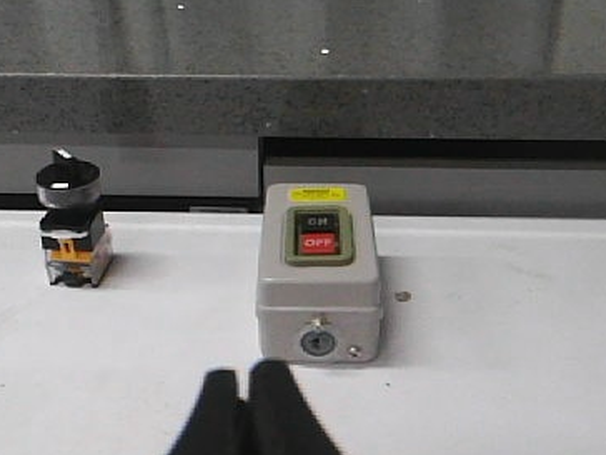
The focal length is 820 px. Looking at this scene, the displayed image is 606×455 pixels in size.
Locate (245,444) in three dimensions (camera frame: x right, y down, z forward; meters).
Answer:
(-0.006, 0.024, 0.090)

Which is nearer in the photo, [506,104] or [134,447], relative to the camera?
[134,447]

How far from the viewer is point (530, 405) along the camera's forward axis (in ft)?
1.250

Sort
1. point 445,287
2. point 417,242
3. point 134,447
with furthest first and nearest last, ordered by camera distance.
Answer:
1. point 417,242
2. point 445,287
3. point 134,447

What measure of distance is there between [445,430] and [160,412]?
12.7cm

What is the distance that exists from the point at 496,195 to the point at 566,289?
89 mm

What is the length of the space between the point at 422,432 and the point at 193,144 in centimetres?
24.2

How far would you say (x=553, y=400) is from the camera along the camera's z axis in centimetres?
38.5

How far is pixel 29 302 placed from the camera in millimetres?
448

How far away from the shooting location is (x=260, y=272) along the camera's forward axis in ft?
1.265

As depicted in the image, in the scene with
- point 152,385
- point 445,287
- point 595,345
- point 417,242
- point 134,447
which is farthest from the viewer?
point 417,242

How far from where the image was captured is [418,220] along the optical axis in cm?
53.2

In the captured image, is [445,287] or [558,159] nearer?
[445,287]

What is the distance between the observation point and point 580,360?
410 mm

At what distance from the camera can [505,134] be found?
0.495 metres

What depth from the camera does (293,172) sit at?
529mm

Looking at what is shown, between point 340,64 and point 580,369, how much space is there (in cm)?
22.4

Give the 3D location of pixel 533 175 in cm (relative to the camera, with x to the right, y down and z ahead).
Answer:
(14.3, -3.2, 52.5)

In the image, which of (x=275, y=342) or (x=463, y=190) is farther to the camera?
(x=463, y=190)

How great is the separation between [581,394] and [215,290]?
194mm

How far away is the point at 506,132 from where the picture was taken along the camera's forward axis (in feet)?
1.623

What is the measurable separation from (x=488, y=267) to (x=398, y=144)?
0.098 m

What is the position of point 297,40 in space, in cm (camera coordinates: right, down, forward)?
(-0.4, -12.6, 55.2)
